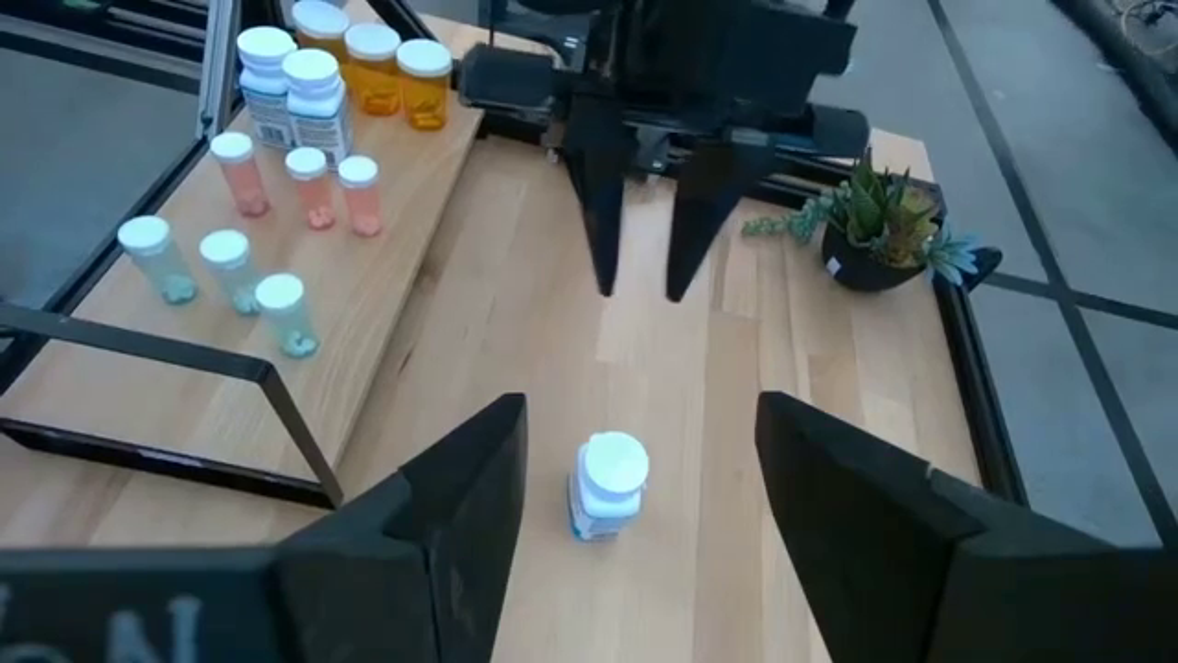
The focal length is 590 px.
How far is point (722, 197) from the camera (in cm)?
26.7
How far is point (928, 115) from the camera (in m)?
2.50
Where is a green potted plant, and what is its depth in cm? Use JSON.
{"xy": [889, 240], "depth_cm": 51.8}
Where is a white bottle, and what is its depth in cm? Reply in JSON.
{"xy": [317, 98], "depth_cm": 44.5}
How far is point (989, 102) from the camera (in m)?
2.67
